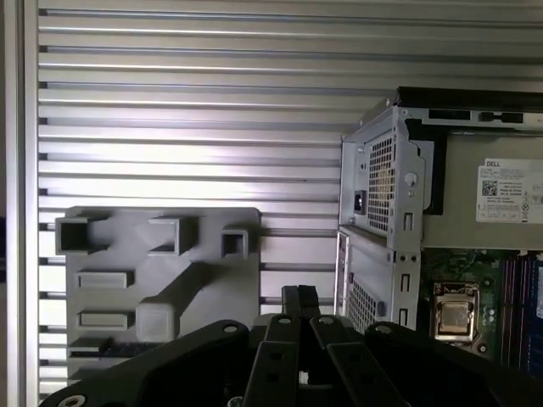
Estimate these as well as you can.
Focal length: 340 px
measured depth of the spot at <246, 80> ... 368 millimetres
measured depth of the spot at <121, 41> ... 367 millimetres
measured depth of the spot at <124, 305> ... 373 millimetres
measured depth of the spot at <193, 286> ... 337 millimetres
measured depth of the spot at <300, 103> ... 369 millimetres
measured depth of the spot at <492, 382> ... 81 millimetres
